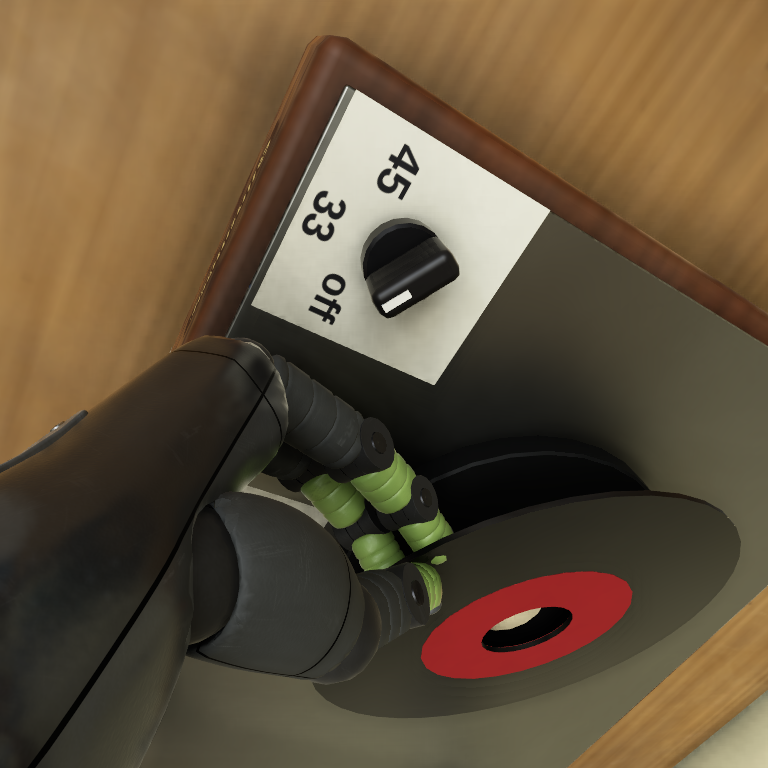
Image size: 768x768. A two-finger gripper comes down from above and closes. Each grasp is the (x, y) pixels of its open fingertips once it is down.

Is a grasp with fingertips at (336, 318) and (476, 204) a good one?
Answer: Yes

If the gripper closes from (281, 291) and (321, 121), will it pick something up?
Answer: No

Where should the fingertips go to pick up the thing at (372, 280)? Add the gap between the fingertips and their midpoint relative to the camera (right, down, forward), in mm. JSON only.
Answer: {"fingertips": [[361, 195], [428, 303]], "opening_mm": 40, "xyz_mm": [4, -40, 179]}

